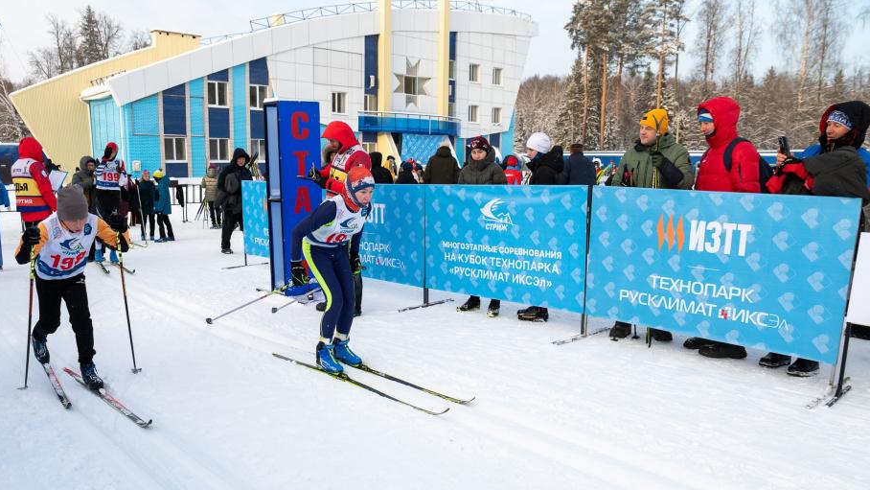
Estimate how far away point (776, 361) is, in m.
5.625
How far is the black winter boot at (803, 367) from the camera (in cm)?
541.0
